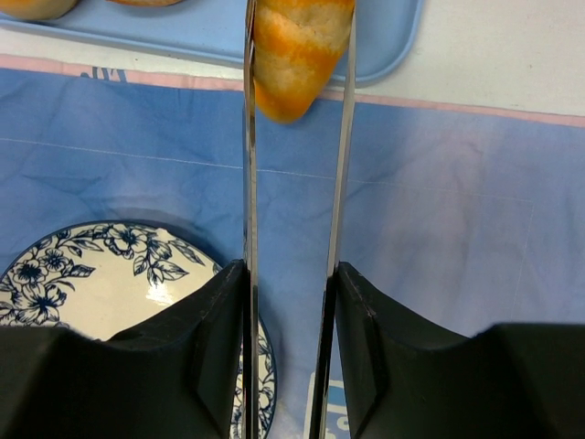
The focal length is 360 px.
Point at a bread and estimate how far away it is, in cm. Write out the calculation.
Location: (298, 44)
Edge pixels: (255, 61), (337, 61)
Size in the image = 337 - 255 = 82 px
Physical size: about 4.5 cm
Distance = focal length * physical size / size in the image = 360 * 4.5 / 82 = 19.8 cm
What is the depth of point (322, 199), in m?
0.236
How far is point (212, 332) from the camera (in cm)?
8.1
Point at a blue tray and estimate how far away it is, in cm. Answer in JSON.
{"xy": [388, 37], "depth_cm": 21.8}
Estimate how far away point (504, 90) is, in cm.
21.7
